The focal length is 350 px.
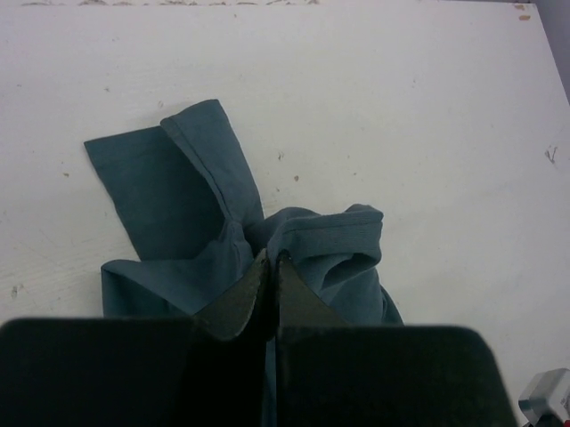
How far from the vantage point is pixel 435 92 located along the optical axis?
45.0 centimetres

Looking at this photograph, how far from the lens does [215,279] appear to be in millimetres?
276

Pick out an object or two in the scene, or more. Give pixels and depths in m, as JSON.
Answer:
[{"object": "sleeve", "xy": [169, 179], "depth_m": 0.300}]

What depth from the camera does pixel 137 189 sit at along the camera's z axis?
28.9 centimetres

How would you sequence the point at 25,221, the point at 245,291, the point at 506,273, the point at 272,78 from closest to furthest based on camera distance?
the point at 245,291, the point at 25,221, the point at 272,78, the point at 506,273

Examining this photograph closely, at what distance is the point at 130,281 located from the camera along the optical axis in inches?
10.58

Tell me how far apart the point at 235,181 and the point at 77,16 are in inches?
7.67

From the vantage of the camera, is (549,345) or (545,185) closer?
(549,345)

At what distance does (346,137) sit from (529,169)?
31.4 centimetres

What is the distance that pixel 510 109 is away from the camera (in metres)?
0.508

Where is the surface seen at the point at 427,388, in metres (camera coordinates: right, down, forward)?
(0.012, 0.015, 0.030)

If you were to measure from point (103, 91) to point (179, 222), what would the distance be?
0.422 feet

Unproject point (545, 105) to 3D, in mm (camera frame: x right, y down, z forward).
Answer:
(406, -177, 547)

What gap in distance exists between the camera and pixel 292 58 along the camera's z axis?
0.372 m

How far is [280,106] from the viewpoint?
35.6 cm

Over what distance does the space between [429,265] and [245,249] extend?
23.9cm

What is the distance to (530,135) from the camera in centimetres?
51.7

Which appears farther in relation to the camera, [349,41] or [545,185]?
[545,185]
